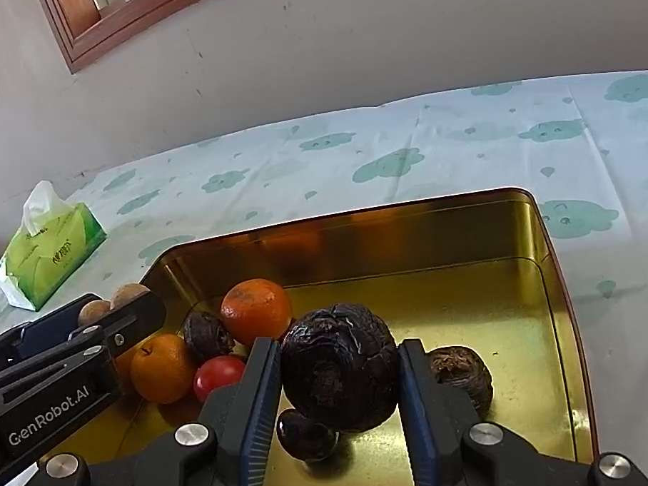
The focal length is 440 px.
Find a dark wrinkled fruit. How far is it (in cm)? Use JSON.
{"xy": [337, 355], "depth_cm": 11.0}
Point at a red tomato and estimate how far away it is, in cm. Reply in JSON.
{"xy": [223, 371], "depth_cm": 21.1}
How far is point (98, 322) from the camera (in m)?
0.164
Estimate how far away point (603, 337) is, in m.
0.179
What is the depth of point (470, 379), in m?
0.166
